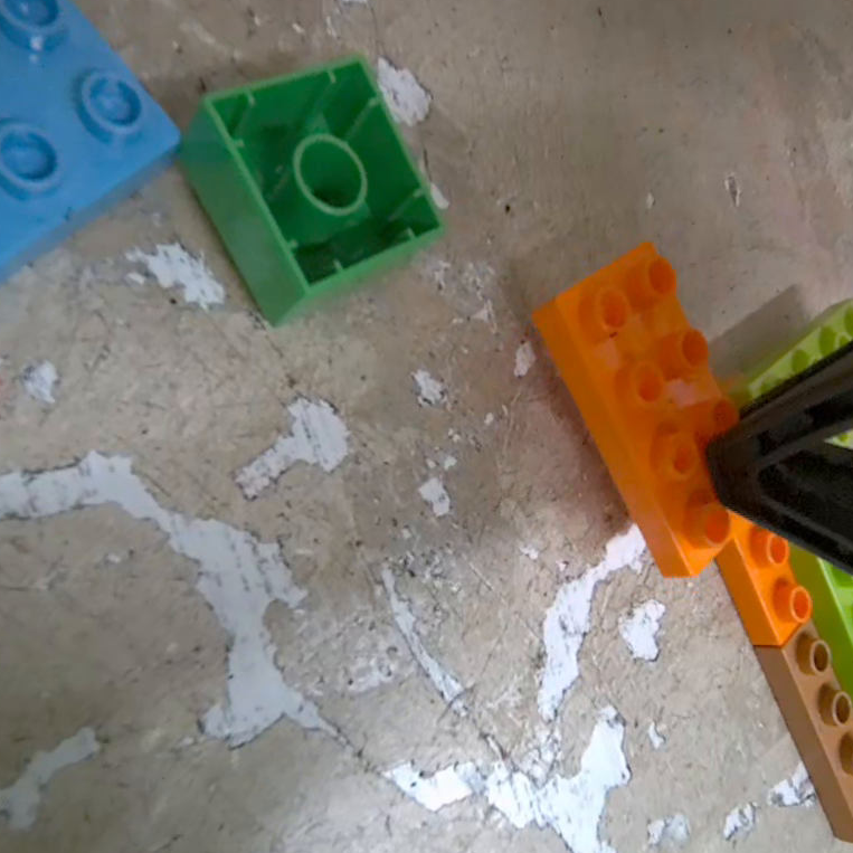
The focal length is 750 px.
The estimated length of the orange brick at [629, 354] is 6 cm.
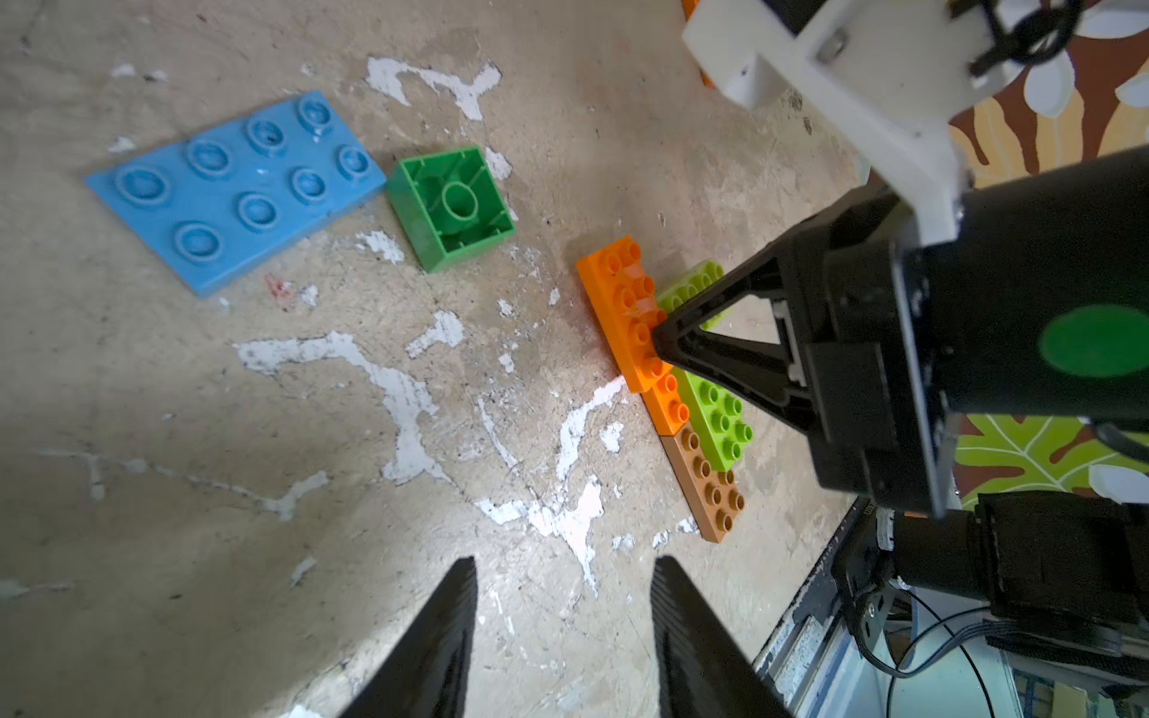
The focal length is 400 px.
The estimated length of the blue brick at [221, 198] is 6 cm.
